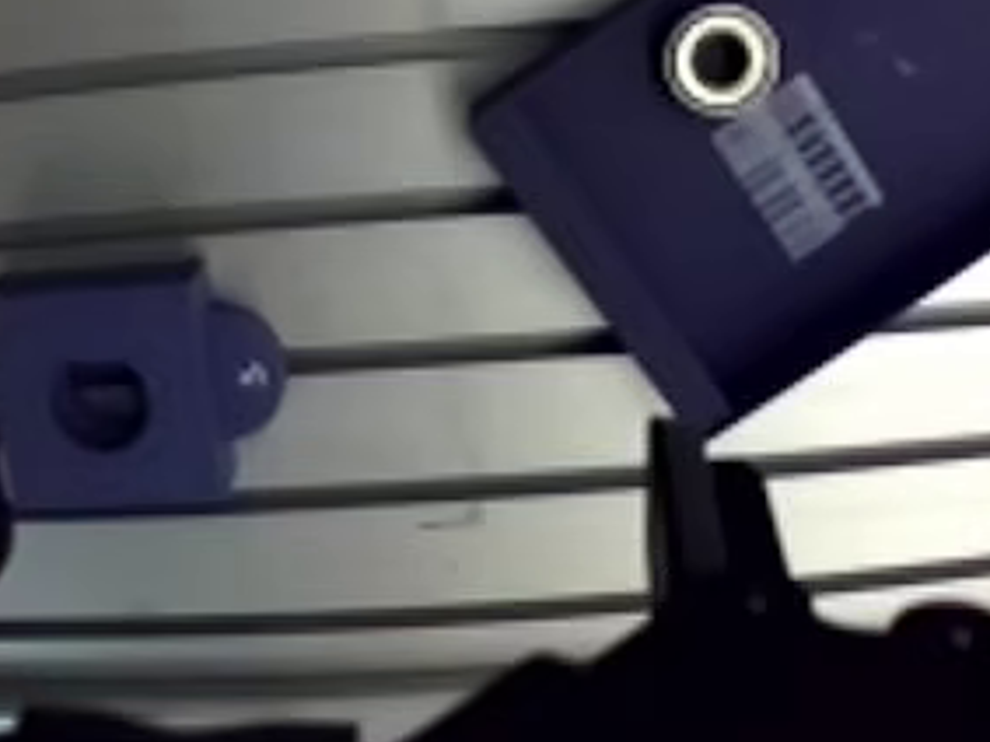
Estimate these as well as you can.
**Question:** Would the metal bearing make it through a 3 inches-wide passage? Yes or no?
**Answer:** yes

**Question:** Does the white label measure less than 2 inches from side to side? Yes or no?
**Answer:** yes

